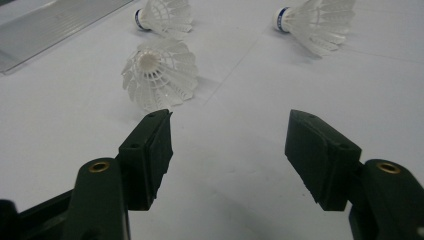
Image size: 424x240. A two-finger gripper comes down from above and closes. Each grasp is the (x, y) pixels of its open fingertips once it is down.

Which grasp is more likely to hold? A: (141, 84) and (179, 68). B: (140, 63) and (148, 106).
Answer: B

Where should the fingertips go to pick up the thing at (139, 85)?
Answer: [[113, 96], [204, 60]]

